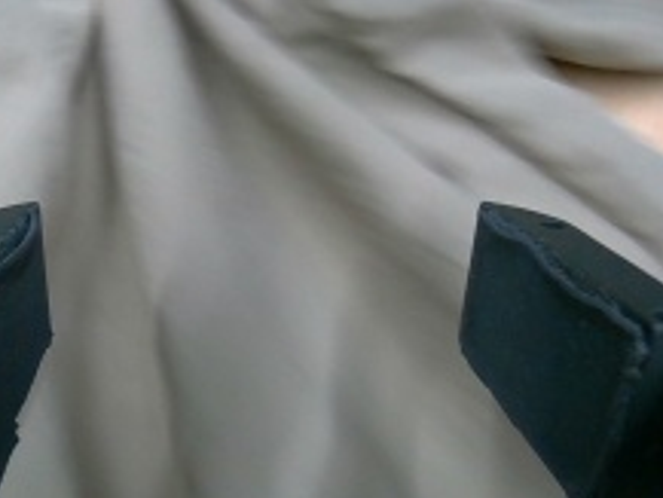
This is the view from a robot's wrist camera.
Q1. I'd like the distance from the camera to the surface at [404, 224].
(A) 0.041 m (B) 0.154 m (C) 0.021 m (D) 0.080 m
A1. (B) 0.154 m

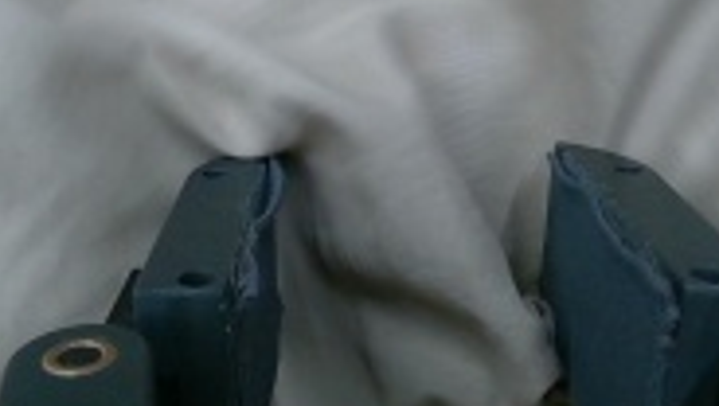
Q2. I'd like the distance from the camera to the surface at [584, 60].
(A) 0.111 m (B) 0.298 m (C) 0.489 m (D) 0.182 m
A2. (A) 0.111 m

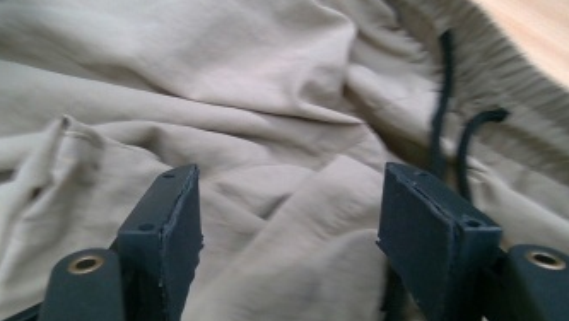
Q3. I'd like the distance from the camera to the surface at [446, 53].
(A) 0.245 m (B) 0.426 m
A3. (A) 0.245 m

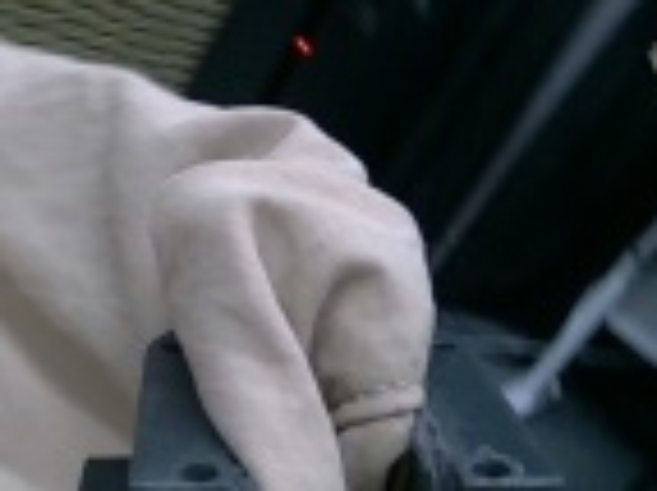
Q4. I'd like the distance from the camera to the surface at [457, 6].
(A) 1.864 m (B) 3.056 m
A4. (A) 1.864 m

